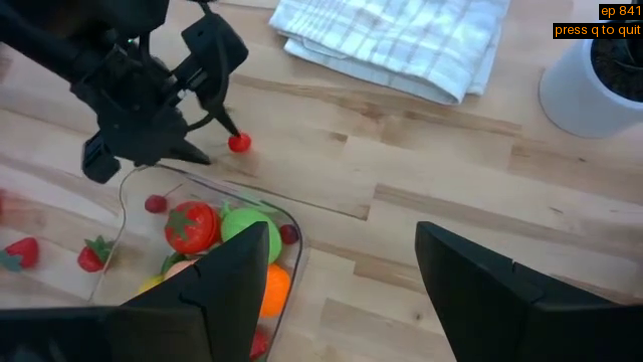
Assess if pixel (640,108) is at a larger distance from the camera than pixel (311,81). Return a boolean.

false

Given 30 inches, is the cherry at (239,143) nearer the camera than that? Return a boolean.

true

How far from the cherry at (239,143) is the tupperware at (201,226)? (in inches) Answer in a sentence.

The tupperware at (201,226) and the cherry at (239,143) are 4.0 inches apart.

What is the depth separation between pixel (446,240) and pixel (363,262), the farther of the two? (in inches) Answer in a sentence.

Along the depth axis, pixel (363,262) lies beyond pixel (446,240) by 10.0 inches.

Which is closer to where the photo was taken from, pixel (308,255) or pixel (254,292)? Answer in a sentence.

Depth-wise, of pixel (308,255) and pixel (254,292), the nearer is pixel (254,292).

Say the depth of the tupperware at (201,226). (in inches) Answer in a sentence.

The z-distance from the camera to the tupperware at (201,226) is 12.7 inches.

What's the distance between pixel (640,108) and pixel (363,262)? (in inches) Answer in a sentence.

A straight line from pixel (640,108) to pixel (363,262) would be 10.8 inches long.

